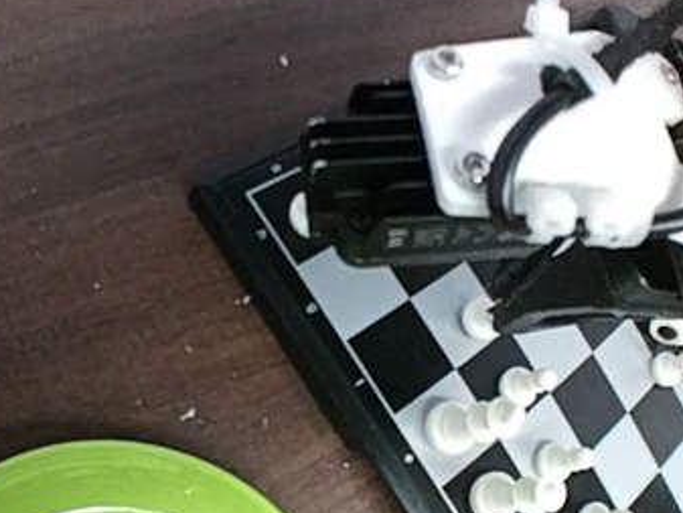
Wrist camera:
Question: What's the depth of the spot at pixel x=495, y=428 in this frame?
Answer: 239 mm

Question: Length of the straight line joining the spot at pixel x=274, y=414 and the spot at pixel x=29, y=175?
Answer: 127 mm

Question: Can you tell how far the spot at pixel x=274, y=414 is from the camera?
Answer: 238 mm

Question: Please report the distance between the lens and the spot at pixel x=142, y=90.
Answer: 265 mm

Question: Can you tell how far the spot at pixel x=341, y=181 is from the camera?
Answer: 131 mm

